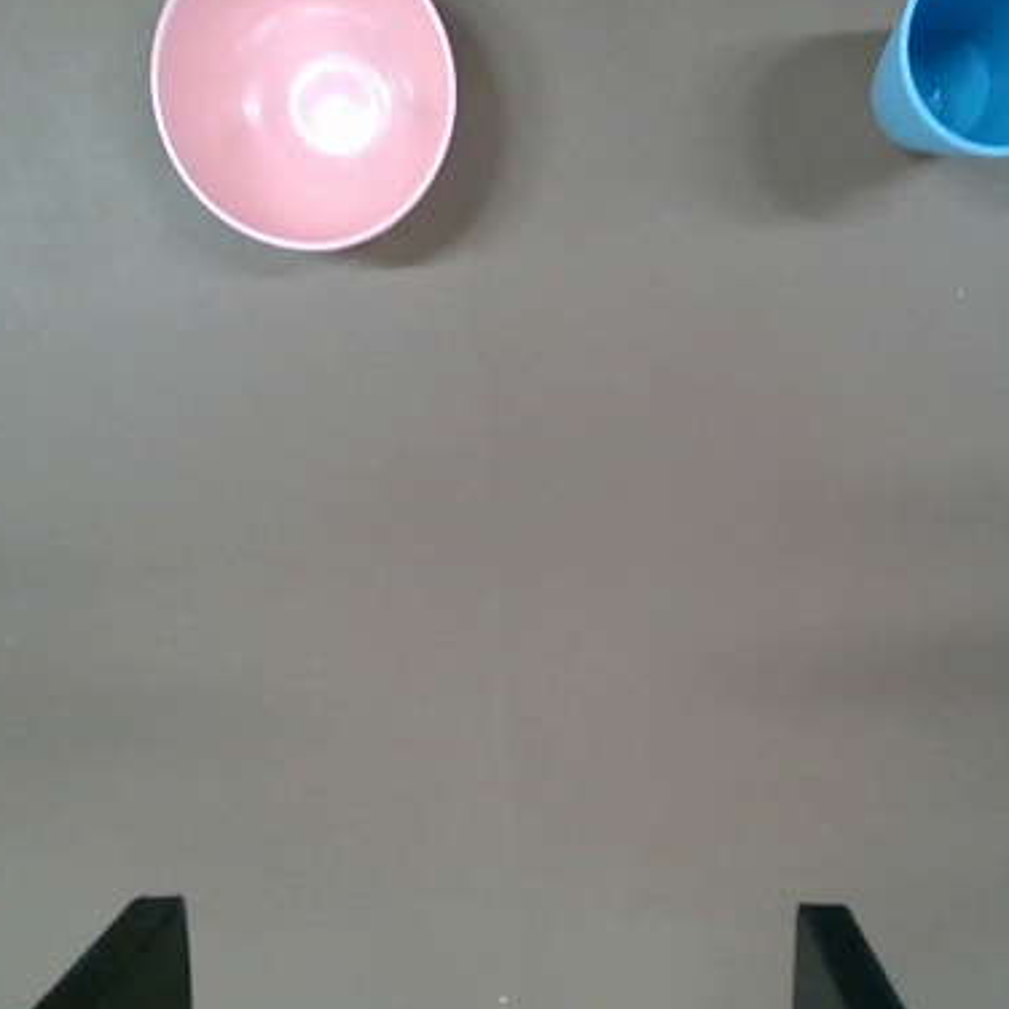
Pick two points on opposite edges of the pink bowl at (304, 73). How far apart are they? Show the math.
Actual size: about 13.5 cm
Edges: (151, 83), (454, 83)
Apparent size = 454 - 151 = 303 px
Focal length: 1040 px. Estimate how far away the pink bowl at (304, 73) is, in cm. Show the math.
Distance = focal length * actual size / apparent size = 1040 * 13.5 / 303 = 46.3 cm
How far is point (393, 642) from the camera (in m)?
0.57
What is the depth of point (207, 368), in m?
0.54
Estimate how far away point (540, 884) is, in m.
0.60
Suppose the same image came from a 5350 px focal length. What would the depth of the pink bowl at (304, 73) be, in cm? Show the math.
Distance = focal length * actual size / apparent size = 5350 * 13.5 / 303 = 238.4 cm
